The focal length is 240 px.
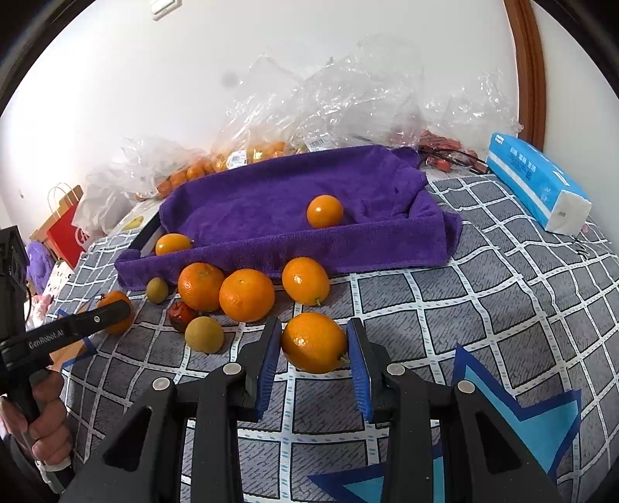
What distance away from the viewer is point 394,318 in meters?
0.145

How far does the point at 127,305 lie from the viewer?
16.8 cm

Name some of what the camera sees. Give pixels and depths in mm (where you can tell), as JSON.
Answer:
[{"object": "blue tissue pack", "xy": [538, 186]}, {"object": "greenish fruits", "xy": [204, 335], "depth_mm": 141}, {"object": "small red fruit", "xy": [180, 315], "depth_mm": 160}]

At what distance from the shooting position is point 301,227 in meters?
0.234

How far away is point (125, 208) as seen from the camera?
1.666 feet

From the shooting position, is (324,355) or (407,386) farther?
(324,355)

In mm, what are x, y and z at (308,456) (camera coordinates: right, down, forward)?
(-3, 96, 90)

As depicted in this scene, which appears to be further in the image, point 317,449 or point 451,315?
point 451,315

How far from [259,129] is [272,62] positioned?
0.137 meters

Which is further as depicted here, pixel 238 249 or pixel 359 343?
pixel 238 249

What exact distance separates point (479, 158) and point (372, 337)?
14.48 inches

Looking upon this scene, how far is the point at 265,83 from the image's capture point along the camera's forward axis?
0.329 meters

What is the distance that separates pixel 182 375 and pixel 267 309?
0.081 meters

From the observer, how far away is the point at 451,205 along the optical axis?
9.07 inches

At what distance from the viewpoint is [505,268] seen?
140 millimetres

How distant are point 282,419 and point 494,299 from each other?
0.155 m

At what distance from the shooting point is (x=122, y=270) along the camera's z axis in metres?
0.199

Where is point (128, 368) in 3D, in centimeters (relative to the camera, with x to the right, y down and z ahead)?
(-15.4, 8.7, 13.9)
